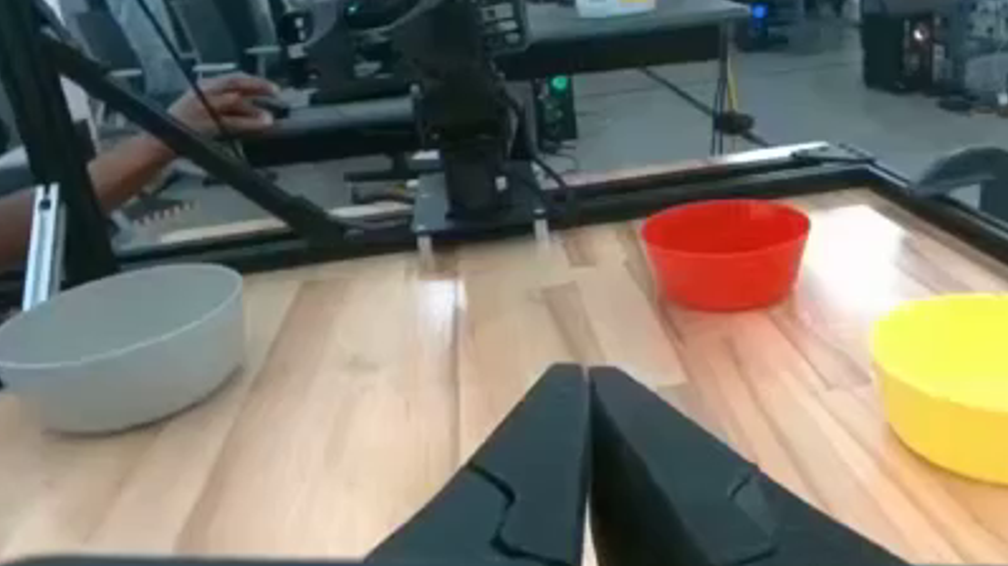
Does the red bowl near column 736, row 228 have to shift right or left so it's in the horizontal middle of the photo? Return JSON.
Answer:
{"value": "left"}
Does the red bowl near column 736, row 228 come in narrower than 20 centimeters? Return JSON.
Answer:
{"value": true}
